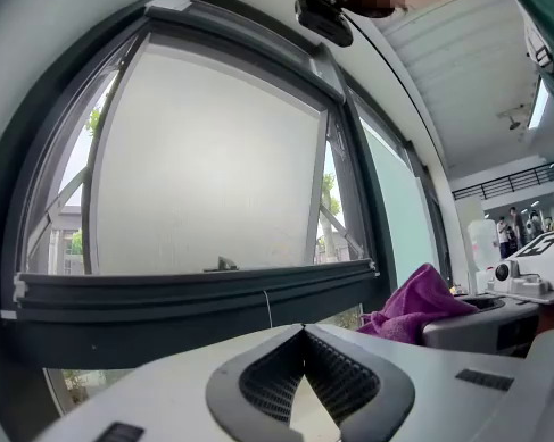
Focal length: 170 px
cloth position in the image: (419, 299)
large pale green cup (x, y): no large pale green cup visible
